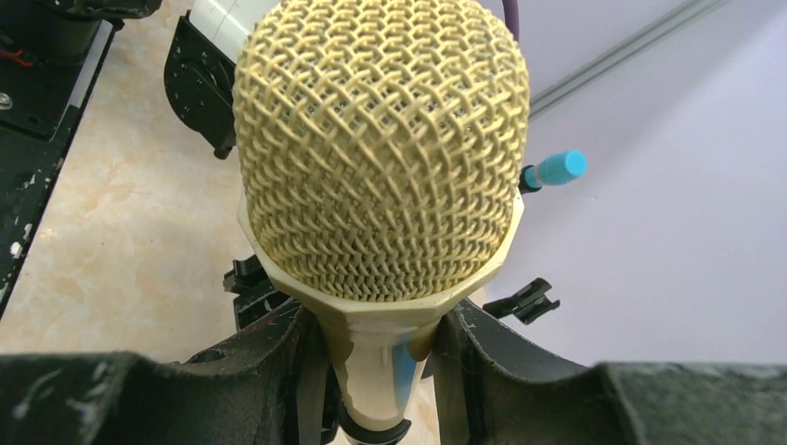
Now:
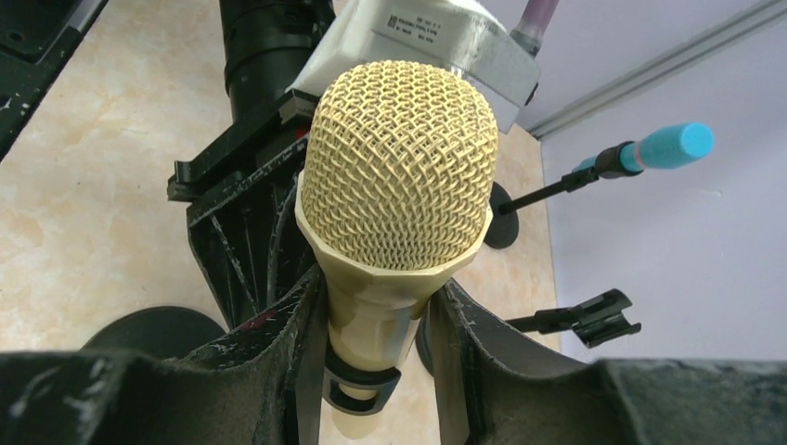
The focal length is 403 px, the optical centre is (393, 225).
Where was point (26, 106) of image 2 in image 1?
[48, 180]
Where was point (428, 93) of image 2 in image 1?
moved
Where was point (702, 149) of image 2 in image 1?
[580, 170]
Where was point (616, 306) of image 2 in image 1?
[541, 290]
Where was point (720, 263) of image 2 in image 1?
[603, 251]
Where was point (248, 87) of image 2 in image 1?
moved
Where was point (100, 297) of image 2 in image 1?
[138, 341]
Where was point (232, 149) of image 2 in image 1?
moved
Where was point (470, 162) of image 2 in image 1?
moved
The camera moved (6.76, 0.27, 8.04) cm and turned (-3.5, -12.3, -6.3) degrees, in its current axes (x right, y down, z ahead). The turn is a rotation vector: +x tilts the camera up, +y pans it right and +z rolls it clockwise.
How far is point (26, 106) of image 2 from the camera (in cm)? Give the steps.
Same point in image 1: (48, 180)
Lens distortion: small
With the camera's turn undone = (48, 180) rotated by (3.5, 12.3, 6.3) degrees = (181, 134)
Parallax in x = 181 − 26 = 155 px
Pixels from centre = 181 − 393 = -212 px
Depth = (focal length × move right − pixels from centre × move ahead) ÷ parallax = (403 × 6.76 − (-212) × 8.04) ÷ 155 = (2724.28 − (-1704.48)) ÷ 155 = 4428.76 ÷ 155 = 28.6 cm
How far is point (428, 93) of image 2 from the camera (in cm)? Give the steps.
Same point in image 1: it moved, so can't triangulate
Depth ≈ 8.2 cm
